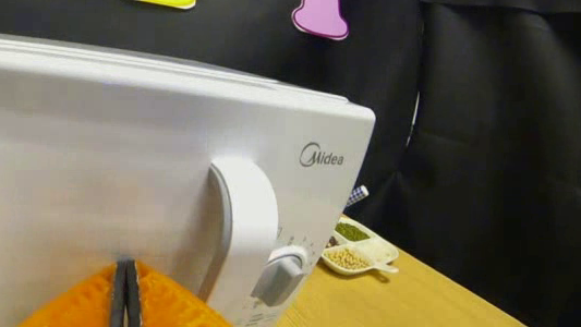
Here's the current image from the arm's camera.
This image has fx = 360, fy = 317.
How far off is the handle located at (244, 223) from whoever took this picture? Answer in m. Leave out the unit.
0.125

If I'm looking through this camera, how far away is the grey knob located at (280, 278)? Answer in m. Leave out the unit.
0.180

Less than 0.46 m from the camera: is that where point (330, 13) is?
No

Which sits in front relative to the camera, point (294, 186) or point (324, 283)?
point (294, 186)

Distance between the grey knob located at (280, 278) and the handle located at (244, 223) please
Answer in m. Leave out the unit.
0.072

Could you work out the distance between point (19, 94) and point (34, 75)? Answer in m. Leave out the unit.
0.009

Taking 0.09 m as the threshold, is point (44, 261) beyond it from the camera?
Yes

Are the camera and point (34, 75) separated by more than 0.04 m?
Yes

